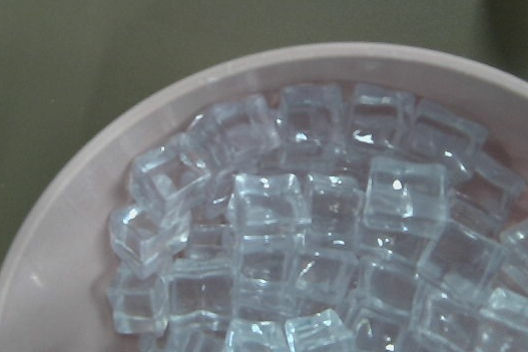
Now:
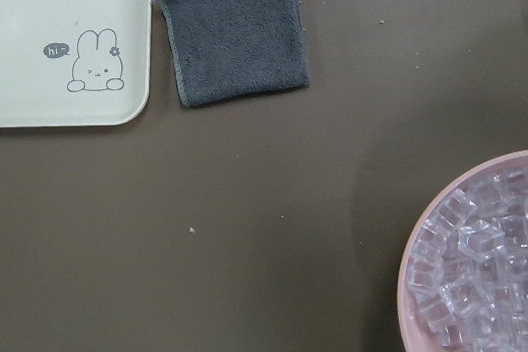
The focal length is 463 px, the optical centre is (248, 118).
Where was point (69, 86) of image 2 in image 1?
out of view
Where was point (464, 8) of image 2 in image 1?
out of view
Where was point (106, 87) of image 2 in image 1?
out of view
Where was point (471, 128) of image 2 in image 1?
[354, 0]
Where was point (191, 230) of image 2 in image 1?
out of view
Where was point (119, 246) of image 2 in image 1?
out of view
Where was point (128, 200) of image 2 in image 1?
out of view
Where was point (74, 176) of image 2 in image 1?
out of view
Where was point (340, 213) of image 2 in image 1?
[75, 79]
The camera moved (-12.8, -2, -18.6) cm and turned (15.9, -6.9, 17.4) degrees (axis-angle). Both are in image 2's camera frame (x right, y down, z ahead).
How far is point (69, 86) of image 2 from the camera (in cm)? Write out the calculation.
In image 1: out of view, so can't triangulate
Depth ≈ 46.3 cm
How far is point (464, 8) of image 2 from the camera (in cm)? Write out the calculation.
In image 1: out of view, so can't triangulate
Depth ≈ 41.3 cm
